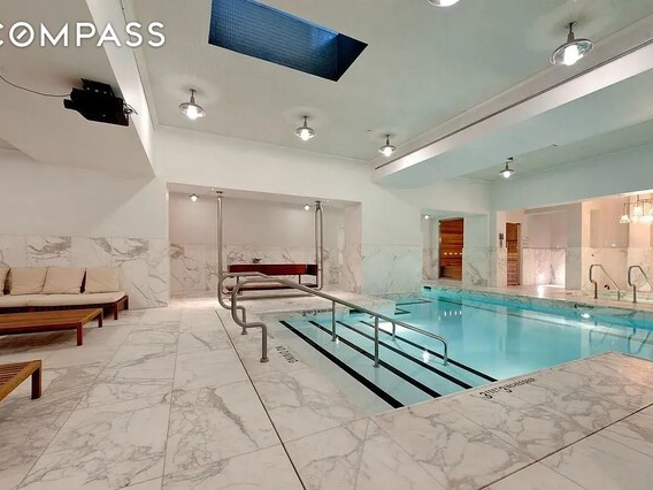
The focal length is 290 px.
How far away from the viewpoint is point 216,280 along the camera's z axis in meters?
7.29

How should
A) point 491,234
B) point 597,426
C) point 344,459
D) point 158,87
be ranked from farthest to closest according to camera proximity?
1. point 491,234
2. point 158,87
3. point 597,426
4. point 344,459

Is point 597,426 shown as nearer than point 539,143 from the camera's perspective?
Yes

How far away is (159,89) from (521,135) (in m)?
4.87

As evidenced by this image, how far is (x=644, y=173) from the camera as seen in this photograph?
5435 millimetres

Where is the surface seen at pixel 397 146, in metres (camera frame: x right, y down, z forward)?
(1.40, -1.95, 5.68)

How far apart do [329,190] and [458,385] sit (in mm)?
4353

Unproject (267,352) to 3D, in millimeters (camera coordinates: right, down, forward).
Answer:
(-552, 1000, 2668)

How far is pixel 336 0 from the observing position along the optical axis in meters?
2.42

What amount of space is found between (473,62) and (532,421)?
3417 mm

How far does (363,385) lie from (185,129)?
489cm

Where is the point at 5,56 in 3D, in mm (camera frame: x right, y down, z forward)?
(-2294, -1342, 2044)

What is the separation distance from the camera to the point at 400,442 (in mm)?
1440

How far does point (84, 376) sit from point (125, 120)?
2206mm

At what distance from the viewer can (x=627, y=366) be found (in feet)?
8.32

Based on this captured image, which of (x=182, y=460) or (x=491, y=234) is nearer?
(x=182, y=460)

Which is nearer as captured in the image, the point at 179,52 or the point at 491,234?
the point at 179,52

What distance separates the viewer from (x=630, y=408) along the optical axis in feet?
5.97

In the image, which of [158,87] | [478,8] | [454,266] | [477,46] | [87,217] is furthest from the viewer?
[454,266]

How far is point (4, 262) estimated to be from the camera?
4287 mm

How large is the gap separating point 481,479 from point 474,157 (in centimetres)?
475

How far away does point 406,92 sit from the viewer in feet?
12.4

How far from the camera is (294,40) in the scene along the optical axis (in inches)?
127
